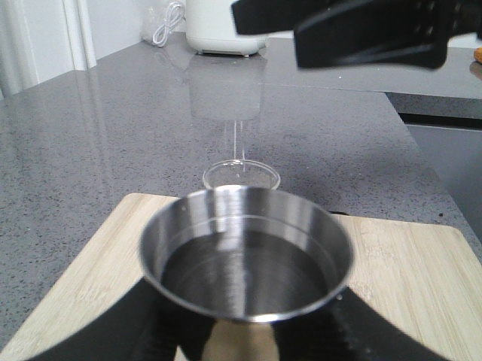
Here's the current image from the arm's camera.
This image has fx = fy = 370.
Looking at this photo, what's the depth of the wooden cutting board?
24.7 cm
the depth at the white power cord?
102.1 cm
